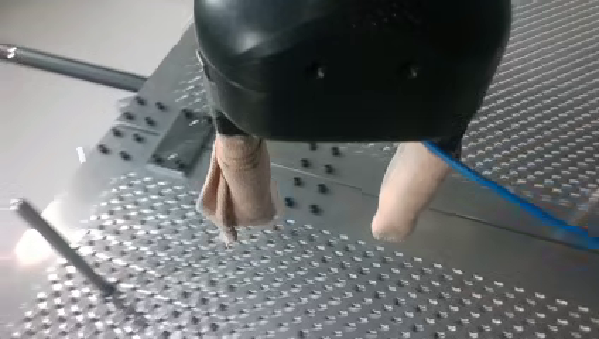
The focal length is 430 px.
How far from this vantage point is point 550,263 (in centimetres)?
44.5

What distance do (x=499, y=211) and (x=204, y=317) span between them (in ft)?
1.103

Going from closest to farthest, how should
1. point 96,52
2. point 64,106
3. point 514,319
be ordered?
point 514,319
point 64,106
point 96,52

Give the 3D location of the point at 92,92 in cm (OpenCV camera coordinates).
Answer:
(-32.0, -13.6, 65.1)

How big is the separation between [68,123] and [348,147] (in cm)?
39.7

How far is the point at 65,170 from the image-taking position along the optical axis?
55.6 centimetres

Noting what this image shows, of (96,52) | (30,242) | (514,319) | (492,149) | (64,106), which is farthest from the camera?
(96,52)

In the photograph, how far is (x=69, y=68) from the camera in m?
0.667

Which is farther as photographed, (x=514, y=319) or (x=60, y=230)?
(x=60, y=230)

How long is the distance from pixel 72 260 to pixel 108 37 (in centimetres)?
47.9

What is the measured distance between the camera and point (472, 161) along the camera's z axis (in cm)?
52.5

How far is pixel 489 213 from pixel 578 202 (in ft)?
0.348

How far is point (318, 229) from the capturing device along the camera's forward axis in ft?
1.532

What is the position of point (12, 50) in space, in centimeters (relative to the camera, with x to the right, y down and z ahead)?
(-46.5, -21.1, 68.1)

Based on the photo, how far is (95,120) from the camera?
2.020 feet

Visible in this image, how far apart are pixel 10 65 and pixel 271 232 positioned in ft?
1.773

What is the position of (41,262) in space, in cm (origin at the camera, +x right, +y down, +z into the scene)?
(-27.1, 8.2, 44.3)

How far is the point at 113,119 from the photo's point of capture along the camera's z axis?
61.8 cm

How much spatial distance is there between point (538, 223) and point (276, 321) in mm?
305

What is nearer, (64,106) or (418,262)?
(418,262)

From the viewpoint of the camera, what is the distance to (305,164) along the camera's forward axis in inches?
20.40

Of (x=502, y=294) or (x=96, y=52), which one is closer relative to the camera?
(x=502, y=294)

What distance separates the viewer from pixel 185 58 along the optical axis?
635mm
